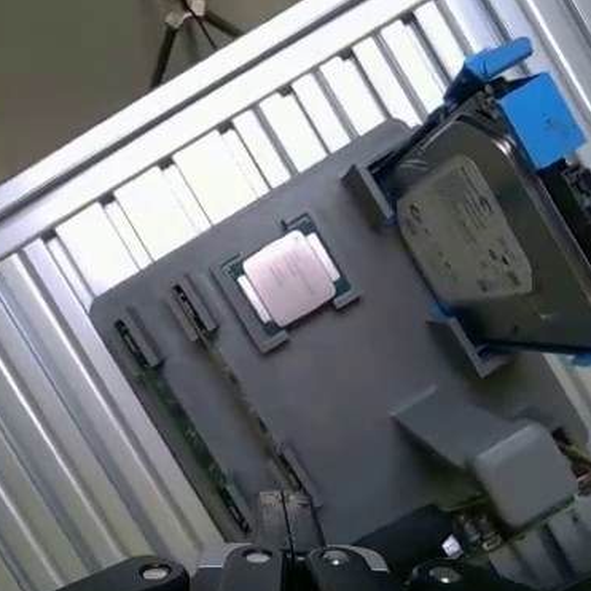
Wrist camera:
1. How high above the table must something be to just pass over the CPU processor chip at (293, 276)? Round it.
3cm
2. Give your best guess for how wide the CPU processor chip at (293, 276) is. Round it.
5cm
